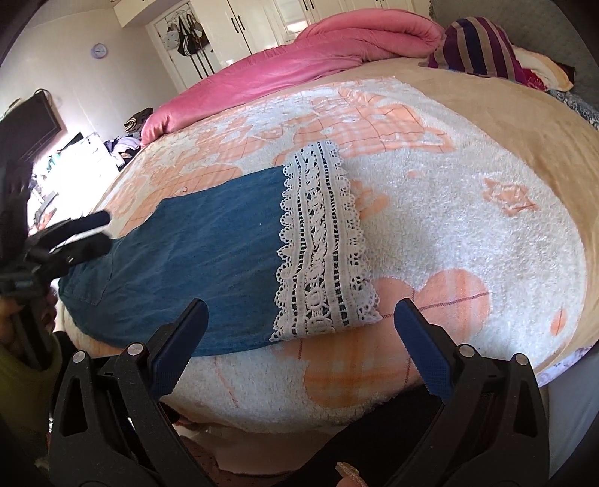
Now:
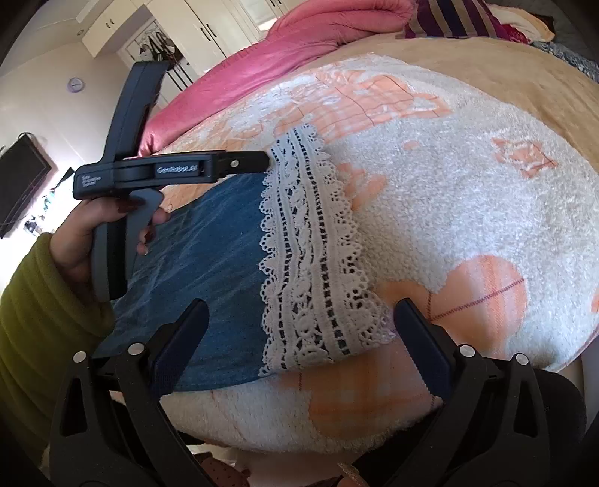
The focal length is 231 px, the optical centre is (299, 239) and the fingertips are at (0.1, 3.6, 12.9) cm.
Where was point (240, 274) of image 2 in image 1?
[259, 258]
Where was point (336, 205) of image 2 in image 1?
[347, 214]
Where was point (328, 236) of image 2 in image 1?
[340, 236]
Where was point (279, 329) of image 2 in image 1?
[291, 303]
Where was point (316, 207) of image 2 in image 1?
[331, 213]
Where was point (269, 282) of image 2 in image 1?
[285, 267]
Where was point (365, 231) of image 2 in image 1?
[367, 238]
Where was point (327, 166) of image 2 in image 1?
[343, 180]
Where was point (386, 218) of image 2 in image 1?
[385, 230]
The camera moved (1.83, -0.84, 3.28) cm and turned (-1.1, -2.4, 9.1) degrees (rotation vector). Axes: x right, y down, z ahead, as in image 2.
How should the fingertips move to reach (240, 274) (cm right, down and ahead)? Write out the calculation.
Match in image 1: (259, 258)
Lens distortion: small
With the camera's turn undone = (259, 258) rotated by (1.1, 2.4, -9.1) degrees = (272, 259)
Shift in x = 272 − 240 = 32 px
Pixels from centre = 272 − 299 = -27 px
Depth = (focal length × move right − pixels from centre × move ahead) / shift = (231 × 1.83 − (-27) × 3.28) / 32 = (422.73 − (-88.56)) / 32 = 511.29 / 32 = 16.0 cm
Right of the camera = (x − centre x) × depth / focal length = (240 − 299) × 16.0 / 231 = -4.1 cm
Down from the camera = (y − centre y) × depth / focal length = (274 − 239) × 16.0 / 231 = 2.4 cm
From the fingertips = (right, down, depth) − fingertips = (-4.1, 2.4, 16.0) − (0.1, 3.6, 12.9) = (-4.2, -1.2, 3.1) cm
Between the fingers? no
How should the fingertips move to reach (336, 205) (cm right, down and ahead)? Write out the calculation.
Match in image 1: (347, 214)
Lens distortion: too large to triangulate
Depth ≈ 14.0 cm
Right of the camera = (x − centre x) × depth / focal length = (336 − 299) × 14.0 / 231 = 2.2 cm
Down from the camera = (y − centre y) × depth / focal length = (205 − 239) × 14.0 / 231 = -2.1 cm
From the fingertips = (right, down, depth) − fingertips = (2.2, -2.1, 14.0) − (0.1, 3.6, 12.9) = (2.1, -5.7, 1.1) cm
Between the fingers? no
